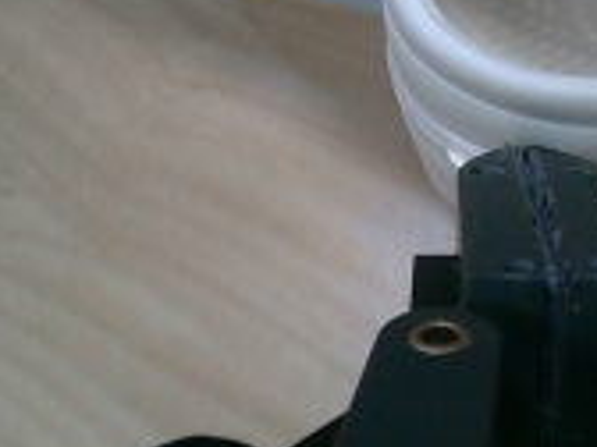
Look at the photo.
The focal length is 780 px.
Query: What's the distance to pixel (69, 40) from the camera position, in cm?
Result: 24.1 cm
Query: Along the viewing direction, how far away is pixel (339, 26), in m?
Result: 0.201 m
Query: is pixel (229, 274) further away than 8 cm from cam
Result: yes
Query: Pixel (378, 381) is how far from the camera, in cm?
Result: 6.7 cm
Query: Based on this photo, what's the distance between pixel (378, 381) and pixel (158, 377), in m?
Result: 0.117 m
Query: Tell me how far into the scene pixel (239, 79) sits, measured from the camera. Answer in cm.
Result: 20.7 cm
